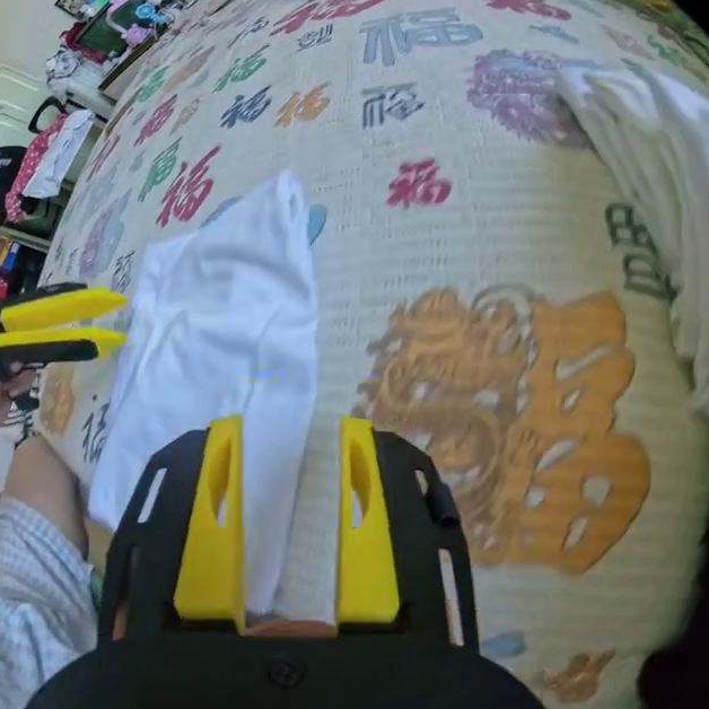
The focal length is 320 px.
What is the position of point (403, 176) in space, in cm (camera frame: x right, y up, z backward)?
(4.5, 14.9, -25.1)

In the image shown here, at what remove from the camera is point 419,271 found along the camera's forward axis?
0.748ft

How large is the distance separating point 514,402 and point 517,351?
1.24 inches

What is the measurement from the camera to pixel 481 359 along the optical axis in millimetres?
199

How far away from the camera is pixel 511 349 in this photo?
0.634 ft

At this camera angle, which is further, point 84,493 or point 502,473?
point 84,493

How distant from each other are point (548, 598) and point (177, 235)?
50.7cm

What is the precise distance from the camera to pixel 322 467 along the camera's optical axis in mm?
220

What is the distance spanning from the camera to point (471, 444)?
0.618 feet

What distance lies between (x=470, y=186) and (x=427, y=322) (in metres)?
0.116

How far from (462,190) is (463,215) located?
24mm

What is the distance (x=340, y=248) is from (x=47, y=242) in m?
2.788

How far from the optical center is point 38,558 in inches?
9.62

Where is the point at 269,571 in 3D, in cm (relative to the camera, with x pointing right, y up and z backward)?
(-6.5, -17.4, -20.9)

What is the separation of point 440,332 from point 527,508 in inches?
4.89

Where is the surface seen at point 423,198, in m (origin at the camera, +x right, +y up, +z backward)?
(0.057, 0.123, -0.240)

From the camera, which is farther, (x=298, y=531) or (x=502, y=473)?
(x=298, y=531)

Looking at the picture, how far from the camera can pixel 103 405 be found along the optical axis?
36.4cm

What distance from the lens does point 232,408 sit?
0.243m

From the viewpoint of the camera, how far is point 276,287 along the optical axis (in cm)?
26.3

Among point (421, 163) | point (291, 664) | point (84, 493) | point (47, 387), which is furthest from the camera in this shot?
point (47, 387)

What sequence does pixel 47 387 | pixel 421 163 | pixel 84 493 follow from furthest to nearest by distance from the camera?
pixel 47 387 → pixel 84 493 → pixel 421 163

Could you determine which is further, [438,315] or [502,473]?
[438,315]
